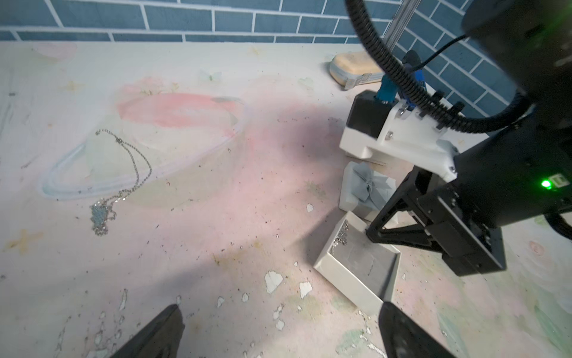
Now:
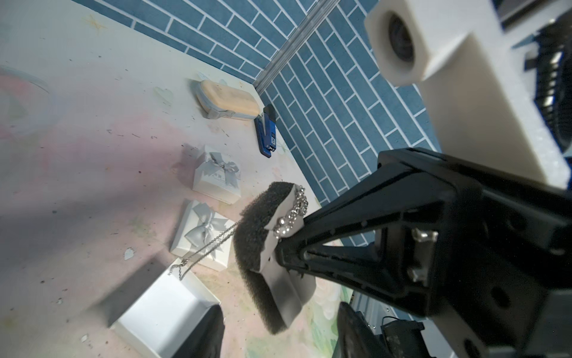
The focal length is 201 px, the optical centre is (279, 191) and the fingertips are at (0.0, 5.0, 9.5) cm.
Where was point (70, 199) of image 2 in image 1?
[268, 170]
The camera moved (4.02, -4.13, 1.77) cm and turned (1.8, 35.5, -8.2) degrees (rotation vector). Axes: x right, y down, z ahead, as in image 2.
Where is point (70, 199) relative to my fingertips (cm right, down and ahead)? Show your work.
In image 1: (268, 170)
Lens distortion: small
With the camera's turn undone = (268, 170) rotated by (-1.8, -35.5, 8.2) degrees = (123, 159)
Shift in x = 123 - 70 = 53 px
Pixels from centre = 123 - 279 = -156 px
Depth = (focal length * move right - pixels from centre * move ahead) / shift = (201 * 4.02 - (-156) * 1.77) / 53 = (808.02 - (-276.12)) / 53 = 1084.14 / 53 = 20.5 cm
Right of the camera = (x - centre x) * depth / focal length = (70 - 279) * 20.5 / 201 = -21.3 cm
Down from the camera = (y - centre y) * depth / focal length = (199 - 191) * 20.5 / 201 = 0.8 cm
From the fingertips = (right, down, depth) - fingertips = (-21.3, 0.8, 20.5) - (0.0, 5.0, 9.5) = (-21.3, -4.2, 11.0) cm
Would the fingertips close on that exact spot? no
